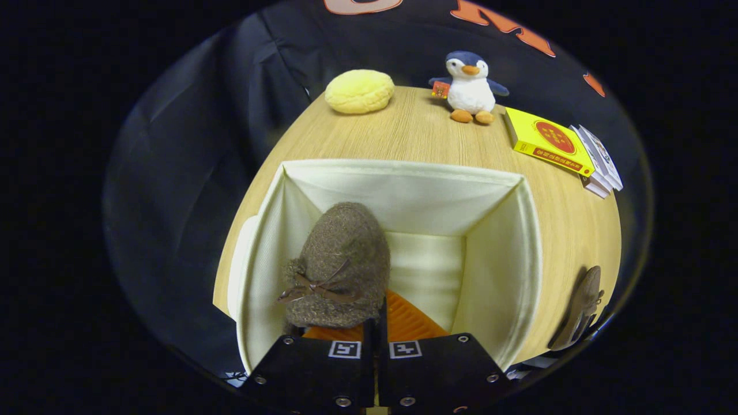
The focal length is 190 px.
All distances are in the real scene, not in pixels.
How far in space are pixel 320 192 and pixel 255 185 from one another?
0.908 ft

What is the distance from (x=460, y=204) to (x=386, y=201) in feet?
0.228

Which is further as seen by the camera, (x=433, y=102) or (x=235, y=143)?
(x=235, y=143)

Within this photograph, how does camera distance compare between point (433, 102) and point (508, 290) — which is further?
point (433, 102)

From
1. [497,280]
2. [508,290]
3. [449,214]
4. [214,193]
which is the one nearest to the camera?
[508,290]

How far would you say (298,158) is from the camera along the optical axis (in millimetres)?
366

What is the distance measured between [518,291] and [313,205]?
21.2cm

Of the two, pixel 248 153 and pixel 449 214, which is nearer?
pixel 449 214

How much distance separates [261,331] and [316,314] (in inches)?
2.82

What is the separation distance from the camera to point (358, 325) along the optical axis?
3.55 inches

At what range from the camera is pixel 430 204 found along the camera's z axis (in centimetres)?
17.1

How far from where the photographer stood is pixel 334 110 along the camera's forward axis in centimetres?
43.1

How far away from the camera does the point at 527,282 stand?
8.8cm

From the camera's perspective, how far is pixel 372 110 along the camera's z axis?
1.346ft

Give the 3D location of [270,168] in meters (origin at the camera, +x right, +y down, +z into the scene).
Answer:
(-0.234, -0.121, 0.366)

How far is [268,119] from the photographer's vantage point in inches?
24.90

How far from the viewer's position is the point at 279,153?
0.384 metres

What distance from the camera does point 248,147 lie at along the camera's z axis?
649 mm

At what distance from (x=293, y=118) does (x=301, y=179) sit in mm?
826

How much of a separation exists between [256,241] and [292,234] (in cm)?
4.4

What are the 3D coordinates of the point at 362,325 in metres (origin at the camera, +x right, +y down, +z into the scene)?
(-0.007, 0.072, 0.089)

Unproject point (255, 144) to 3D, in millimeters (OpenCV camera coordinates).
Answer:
(-532, -361, 671)

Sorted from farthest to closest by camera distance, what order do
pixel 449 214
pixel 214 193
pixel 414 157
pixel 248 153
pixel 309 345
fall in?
pixel 248 153, pixel 214 193, pixel 414 157, pixel 449 214, pixel 309 345
